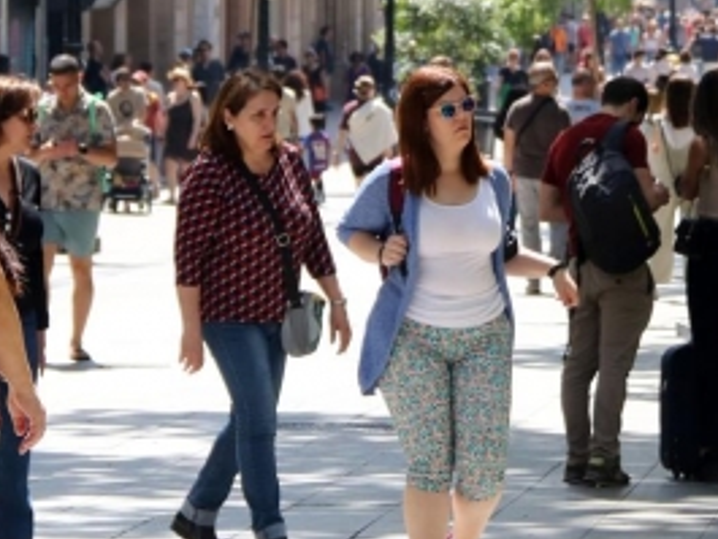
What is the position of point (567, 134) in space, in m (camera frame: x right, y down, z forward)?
(0.87, -0.56, 16.11)

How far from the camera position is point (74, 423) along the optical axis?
56.9ft

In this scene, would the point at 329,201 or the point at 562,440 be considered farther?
the point at 329,201

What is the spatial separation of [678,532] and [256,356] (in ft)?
6.81

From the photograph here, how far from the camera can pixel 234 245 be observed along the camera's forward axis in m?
11.9

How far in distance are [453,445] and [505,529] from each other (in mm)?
2461

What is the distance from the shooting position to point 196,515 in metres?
12.3

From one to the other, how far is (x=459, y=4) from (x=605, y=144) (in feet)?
123

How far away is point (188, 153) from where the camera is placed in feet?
124

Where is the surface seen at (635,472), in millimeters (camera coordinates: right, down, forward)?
(1104, 811, 15481)

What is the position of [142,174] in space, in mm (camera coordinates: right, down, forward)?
(-2136, -934, 38103)

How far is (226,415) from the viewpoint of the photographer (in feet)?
58.3

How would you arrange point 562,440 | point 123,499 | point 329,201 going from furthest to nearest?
1. point 329,201
2. point 562,440
3. point 123,499

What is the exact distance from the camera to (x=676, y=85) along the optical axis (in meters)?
19.4

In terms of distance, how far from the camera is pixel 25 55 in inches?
2032

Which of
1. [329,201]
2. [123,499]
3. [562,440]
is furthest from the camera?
[329,201]

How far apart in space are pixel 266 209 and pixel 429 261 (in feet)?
4.01

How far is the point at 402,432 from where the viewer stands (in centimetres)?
1090

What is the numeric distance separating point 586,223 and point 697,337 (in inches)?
24.1

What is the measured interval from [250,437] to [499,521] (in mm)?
1816

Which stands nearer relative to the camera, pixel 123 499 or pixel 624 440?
pixel 123 499

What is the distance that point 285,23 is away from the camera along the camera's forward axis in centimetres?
6916
